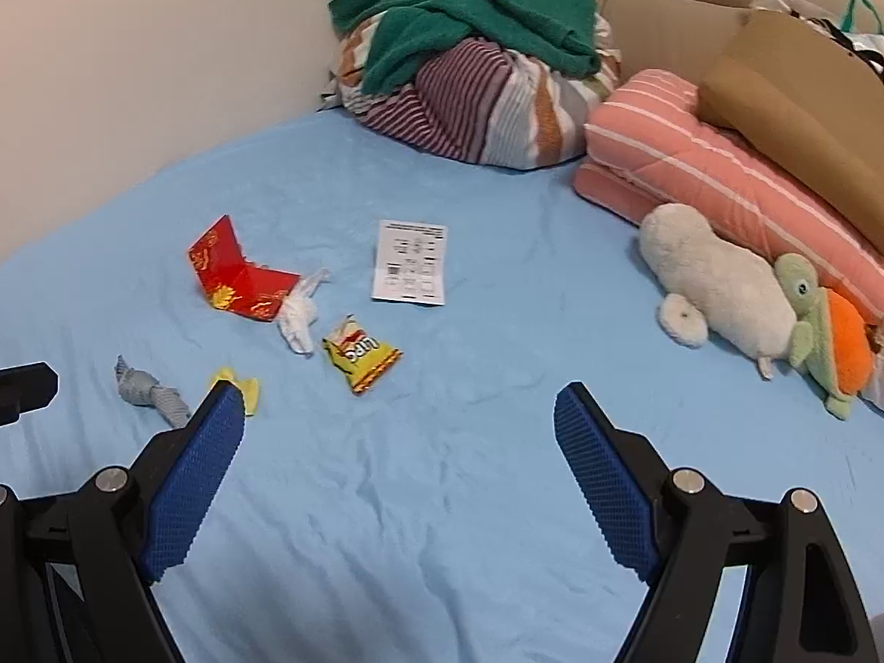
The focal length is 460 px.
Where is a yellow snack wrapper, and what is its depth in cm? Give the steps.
Pixel: (352, 348)
Endpoints: (335, 328), (380, 375)
Size in pixels = sqrt((380 - 335)**2 + (375 - 328)**2) = 65 px
True size ~ 7.0 cm
Depth = focal length * true size / size in pixels = 460 * 7.0 / 65 = 49.5 cm
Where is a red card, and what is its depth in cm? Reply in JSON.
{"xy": [253, 291], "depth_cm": 55.2}
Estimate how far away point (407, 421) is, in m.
0.427
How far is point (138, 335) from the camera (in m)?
0.493
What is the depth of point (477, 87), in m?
0.721
